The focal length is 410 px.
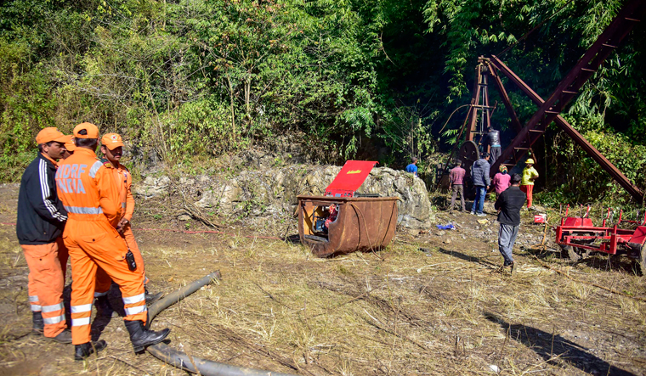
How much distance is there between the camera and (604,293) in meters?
5.46

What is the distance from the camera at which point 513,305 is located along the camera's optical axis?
4828 millimetres

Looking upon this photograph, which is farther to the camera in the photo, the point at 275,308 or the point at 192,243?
the point at 192,243

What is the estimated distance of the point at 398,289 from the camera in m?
5.34

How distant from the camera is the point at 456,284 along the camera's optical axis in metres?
5.65

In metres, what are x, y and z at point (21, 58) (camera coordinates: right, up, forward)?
(-10.51, 4.50, 14.29)

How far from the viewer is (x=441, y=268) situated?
650cm

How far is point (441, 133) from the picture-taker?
14461 mm

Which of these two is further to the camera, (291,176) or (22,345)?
(291,176)

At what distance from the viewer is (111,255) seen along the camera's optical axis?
10.4ft

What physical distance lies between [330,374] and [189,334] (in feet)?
4.60

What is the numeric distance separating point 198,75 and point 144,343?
34.4 feet

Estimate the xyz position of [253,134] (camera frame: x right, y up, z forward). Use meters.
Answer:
(-2.08, 1.60, 12.28)

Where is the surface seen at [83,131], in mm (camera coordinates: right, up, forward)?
(-1936, 461, 3316)

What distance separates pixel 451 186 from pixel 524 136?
7.70 feet

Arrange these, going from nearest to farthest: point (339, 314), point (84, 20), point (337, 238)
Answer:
point (339, 314) < point (337, 238) < point (84, 20)

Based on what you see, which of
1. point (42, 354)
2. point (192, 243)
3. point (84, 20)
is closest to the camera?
point (42, 354)

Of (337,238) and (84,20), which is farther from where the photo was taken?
(84,20)

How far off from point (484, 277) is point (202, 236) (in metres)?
5.54

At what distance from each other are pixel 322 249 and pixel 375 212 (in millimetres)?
1062

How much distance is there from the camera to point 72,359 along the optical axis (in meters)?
3.27

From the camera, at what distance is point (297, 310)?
4438 millimetres

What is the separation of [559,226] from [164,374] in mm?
6370
